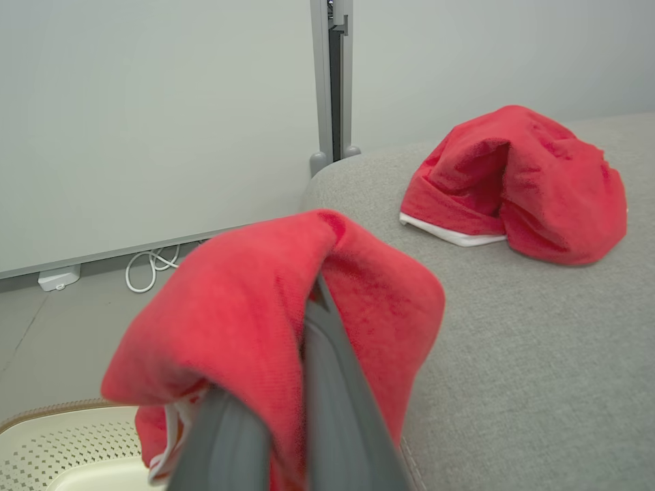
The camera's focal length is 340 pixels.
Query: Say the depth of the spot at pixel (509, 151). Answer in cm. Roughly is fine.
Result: Its depth is about 25 centimetres.
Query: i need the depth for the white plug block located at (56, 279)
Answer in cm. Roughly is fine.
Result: Maybe 78 centimetres.
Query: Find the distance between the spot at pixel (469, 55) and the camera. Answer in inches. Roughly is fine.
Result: Roughly 27 inches from the viewpoint.
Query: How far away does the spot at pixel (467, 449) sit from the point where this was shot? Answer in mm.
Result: Somewhere near 196 millimetres.
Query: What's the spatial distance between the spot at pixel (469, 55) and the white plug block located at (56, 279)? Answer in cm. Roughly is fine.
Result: approx 110 centimetres
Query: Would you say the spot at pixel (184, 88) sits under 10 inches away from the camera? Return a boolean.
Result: false
